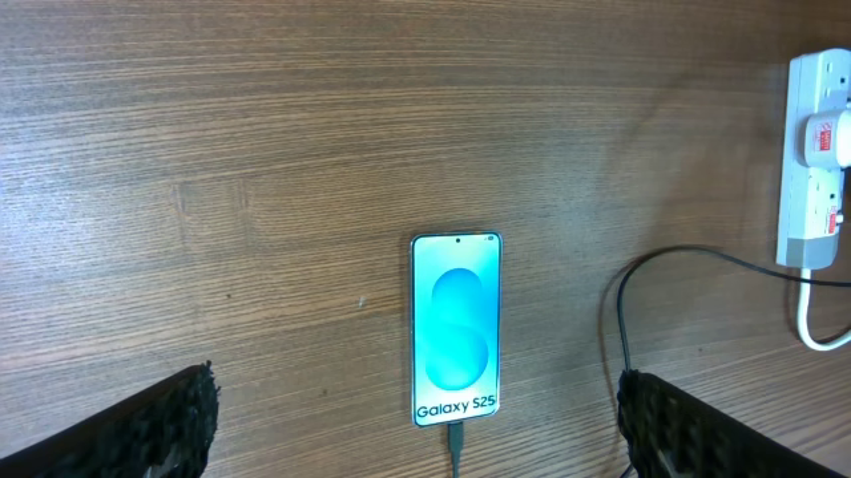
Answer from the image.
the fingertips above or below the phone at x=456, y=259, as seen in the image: below
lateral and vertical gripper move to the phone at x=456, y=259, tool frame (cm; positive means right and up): 2, -8
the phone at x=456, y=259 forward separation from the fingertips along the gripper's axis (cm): 20
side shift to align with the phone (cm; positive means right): 2
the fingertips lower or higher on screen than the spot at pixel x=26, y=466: higher
